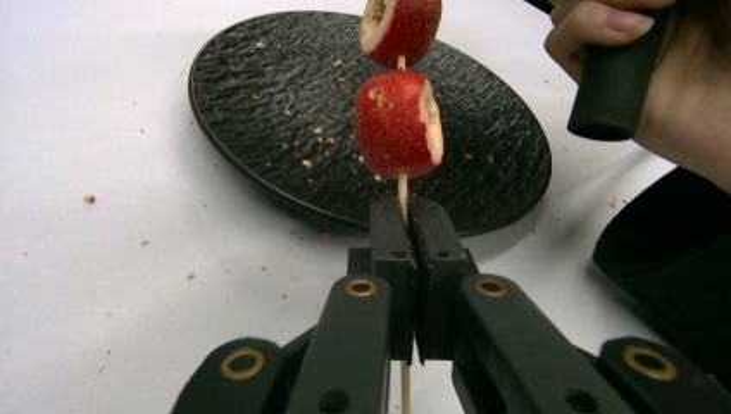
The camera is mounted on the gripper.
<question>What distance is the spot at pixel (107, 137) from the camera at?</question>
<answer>Around 0.178 m</answer>
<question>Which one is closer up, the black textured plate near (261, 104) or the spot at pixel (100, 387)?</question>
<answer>The spot at pixel (100, 387)</answer>
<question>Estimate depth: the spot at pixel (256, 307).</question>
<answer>Around 0.140 m</answer>
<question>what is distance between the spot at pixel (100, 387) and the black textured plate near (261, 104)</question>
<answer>Around 0.143 m</answer>
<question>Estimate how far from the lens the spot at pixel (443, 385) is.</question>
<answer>Around 0.137 m</answer>
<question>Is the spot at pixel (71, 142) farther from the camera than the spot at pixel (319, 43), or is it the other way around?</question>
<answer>The spot at pixel (319, 43)</answer>
